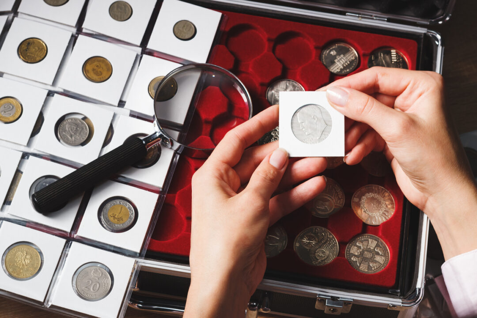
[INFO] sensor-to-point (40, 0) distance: 19.0 in
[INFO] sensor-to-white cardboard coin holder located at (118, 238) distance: 17.7 in
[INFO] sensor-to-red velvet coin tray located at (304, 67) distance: 19.0 in
